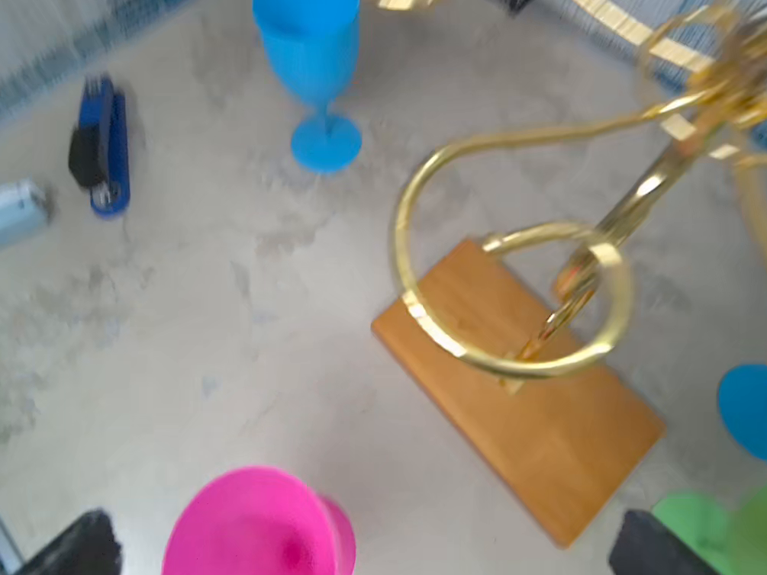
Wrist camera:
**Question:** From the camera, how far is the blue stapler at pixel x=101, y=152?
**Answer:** Roughly 49.2 centimeters.

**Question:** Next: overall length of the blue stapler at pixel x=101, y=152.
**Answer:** My estimate is 14.2 centimeters.

